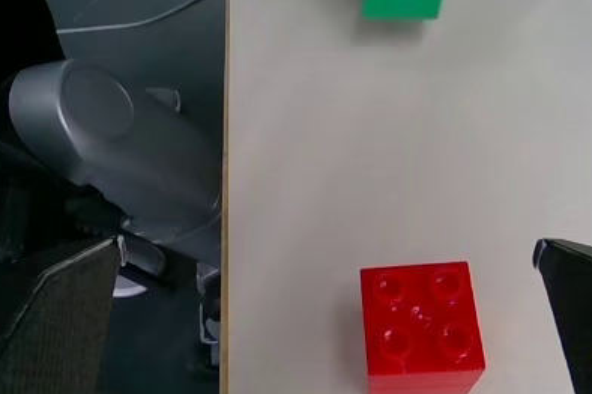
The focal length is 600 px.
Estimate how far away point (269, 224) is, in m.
0.221
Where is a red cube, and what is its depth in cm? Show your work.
Pixel: (422, 328)
Endpoints: (363, 336), (479, 327)
Size in the image = √((479 − 363)² + (336 − 327)²) = 116 px
True size ≈ 3.1 cm
Distance = focal length × true size ÷ size in the image = 600 × 3.1 ÷ 116 = 16.0 cm
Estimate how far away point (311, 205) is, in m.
0.224
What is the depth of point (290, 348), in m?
0.197
